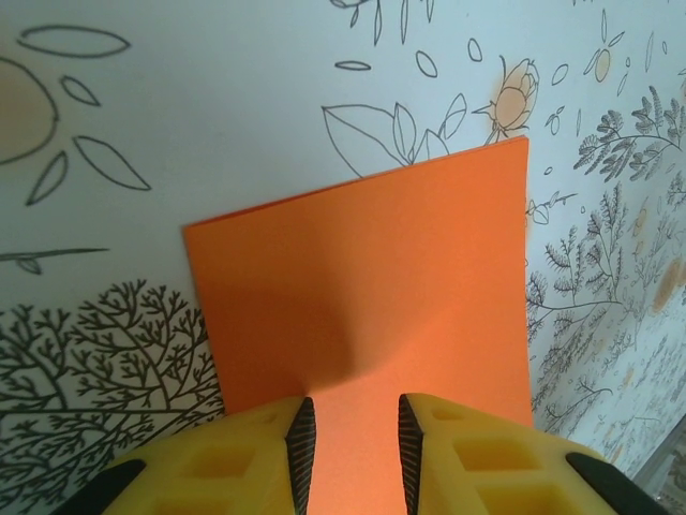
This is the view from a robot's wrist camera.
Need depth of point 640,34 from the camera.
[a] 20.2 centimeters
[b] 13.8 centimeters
[b] 13.8 centimeters
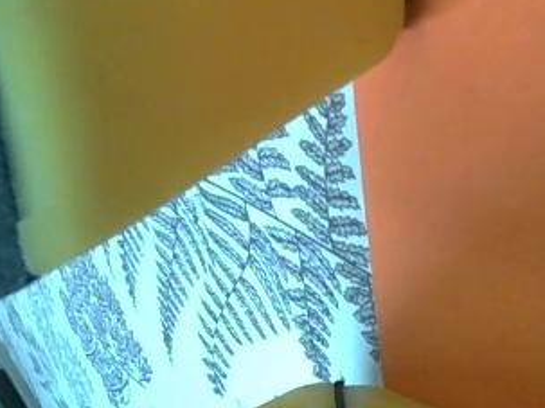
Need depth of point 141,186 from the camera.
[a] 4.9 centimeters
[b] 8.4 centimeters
[a] 4.9 centimeters
